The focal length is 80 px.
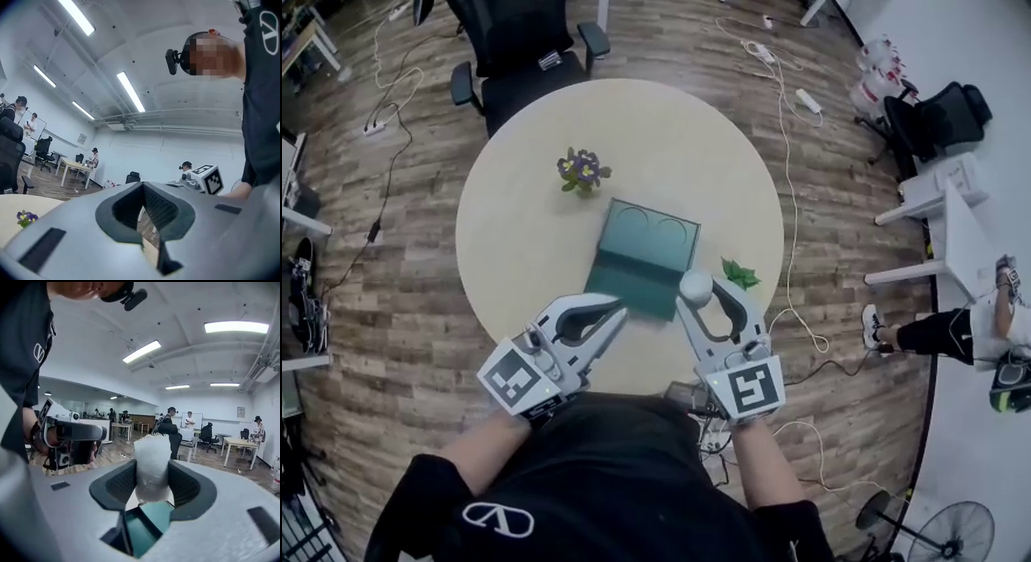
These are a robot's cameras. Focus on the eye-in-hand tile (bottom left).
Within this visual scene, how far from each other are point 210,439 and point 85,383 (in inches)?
210.02

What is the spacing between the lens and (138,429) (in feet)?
23.369

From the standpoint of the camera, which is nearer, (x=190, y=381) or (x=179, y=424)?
(x=190, y=381)

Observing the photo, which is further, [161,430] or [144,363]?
[144,363]

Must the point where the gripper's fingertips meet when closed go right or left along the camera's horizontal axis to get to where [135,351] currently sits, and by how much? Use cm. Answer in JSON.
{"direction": "left", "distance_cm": 17.5}

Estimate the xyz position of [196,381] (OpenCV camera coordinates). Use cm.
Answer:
(276.2, -205.6, 323.3)

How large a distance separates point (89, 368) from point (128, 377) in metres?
1.902

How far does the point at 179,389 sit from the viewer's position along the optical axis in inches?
185.35

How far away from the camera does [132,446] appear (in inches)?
135.96

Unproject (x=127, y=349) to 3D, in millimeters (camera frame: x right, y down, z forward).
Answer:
(-557, -2714, 2514)

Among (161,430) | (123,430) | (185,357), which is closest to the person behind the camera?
(161,430)

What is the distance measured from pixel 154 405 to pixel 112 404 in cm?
345.9

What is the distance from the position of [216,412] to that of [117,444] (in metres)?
5.335

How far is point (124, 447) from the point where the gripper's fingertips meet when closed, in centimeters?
341.8

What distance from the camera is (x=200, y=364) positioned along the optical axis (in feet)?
7.606

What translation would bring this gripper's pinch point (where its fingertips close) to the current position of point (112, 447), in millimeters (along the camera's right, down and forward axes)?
(-1102, 958, 3096)

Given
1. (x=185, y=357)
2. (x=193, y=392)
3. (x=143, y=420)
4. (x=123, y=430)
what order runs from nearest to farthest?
(x=185, y=357)
(x=193, y=392)
(x=123, y=430)
(x=143, y=420)

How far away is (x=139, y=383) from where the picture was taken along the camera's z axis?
170.29 inches

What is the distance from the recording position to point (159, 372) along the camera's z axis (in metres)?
3.683

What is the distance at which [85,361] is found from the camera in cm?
222.9

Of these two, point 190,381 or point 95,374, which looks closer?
point 95,374

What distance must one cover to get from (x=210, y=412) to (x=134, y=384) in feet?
14.621

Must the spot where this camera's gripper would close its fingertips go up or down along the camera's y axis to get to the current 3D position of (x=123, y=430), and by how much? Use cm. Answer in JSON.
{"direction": "down", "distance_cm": 48.7}

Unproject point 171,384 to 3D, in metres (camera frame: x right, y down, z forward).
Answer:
(1.717, -2.147, 4.116)

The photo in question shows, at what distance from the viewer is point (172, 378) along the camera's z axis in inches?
155.52

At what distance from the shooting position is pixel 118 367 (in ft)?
10.680

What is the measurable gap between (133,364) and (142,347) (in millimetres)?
2071
